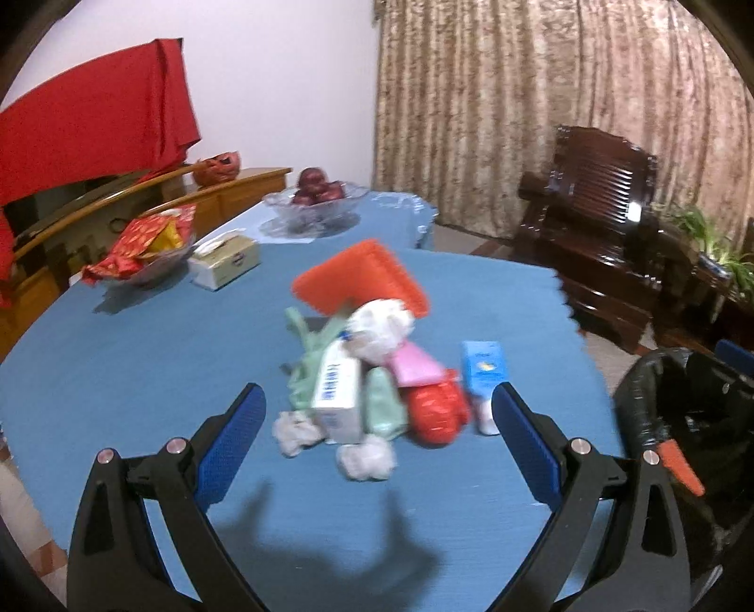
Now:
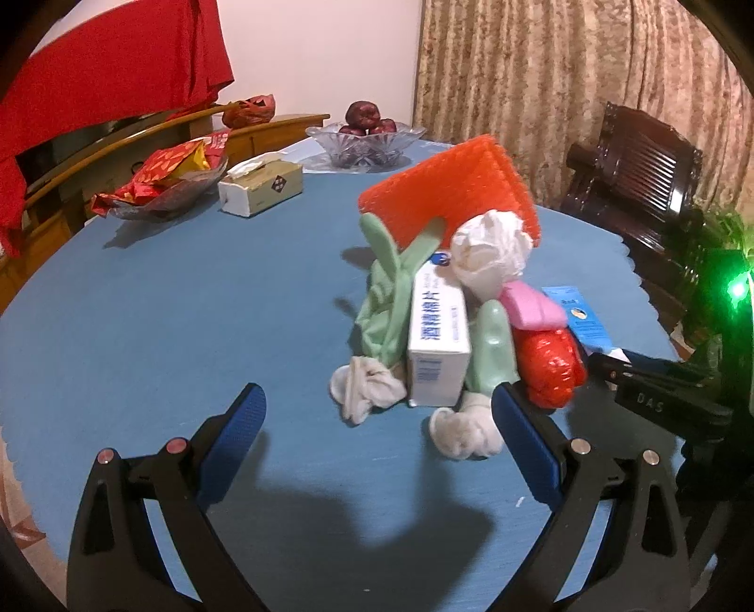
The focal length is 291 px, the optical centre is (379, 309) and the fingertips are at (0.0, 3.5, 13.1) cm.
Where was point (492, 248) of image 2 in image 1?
[370, 332]
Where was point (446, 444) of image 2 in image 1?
[347, 469]
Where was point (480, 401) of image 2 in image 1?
[370, 439]
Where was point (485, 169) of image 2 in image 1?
[372, 266]
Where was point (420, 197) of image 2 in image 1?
[330, 288]
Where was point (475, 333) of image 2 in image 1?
[366, 391]
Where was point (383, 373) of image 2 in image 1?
[305, 422]
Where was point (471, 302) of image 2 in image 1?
[366, 368]
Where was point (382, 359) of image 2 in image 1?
[304, 412]
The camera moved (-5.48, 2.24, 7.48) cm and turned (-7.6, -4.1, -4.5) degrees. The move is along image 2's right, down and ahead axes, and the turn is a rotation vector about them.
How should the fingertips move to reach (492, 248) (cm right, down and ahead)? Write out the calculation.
In image 1: (370, 332)
Lens distortion: too large to triangulate
Estimated depth ≈ 15.0 cm
Right of the camera ≈ 6.3 cm
Down from the camera ≈ -3.4 cm
From the fingertips = (right, down, depth) - fingertips = (6.3, -3.4, 15.0) - (0.0, 3.5, 13.1) = (6.3, -6.9, 1.9) cm
Between the fingers? no
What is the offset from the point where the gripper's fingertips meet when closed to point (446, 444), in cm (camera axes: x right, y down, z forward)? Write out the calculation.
In image 1: (347, 469)
Lens distortion: too large to triangulate
Estimated depth ≈ 14.4 cm
Right of the camera ≈ 3.6 cm
Down from the camera ≈ 7.4 cm
From the fingertips = (right, down, depth) - fingertips = (3.6, 7.4, 14.4) - (0.0, 3.5, 13.1) = (3.6, 3.9, 1.3) cm
Between the fingers? no
